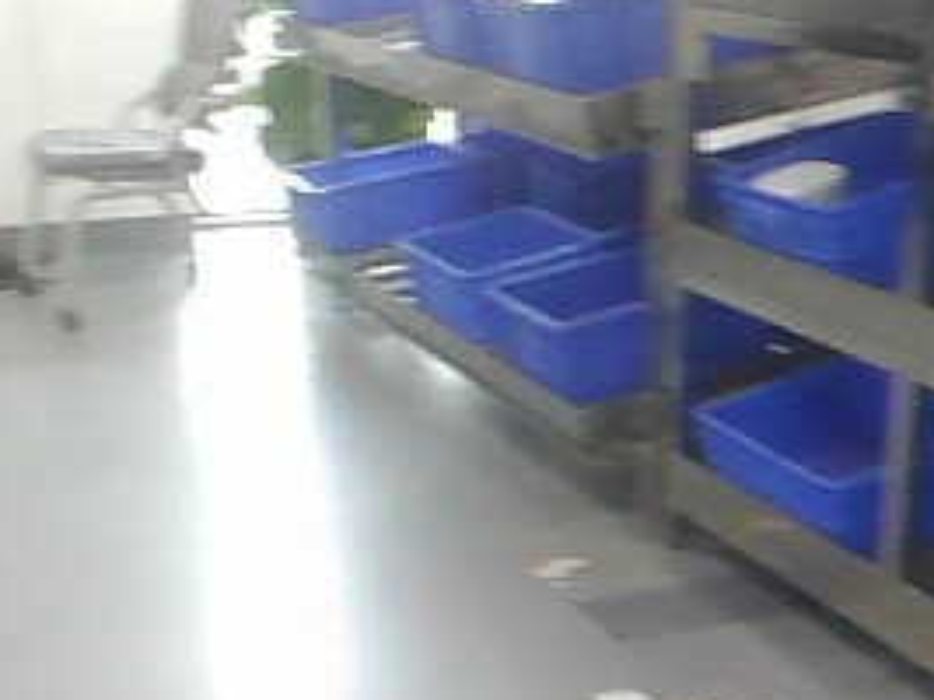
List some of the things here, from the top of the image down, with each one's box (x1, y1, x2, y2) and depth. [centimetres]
blue plastic bin: [399, 206, 602, 343], 334.9 cm
blue plastic bin: [486, 248, 784, 406], 301.5 cm

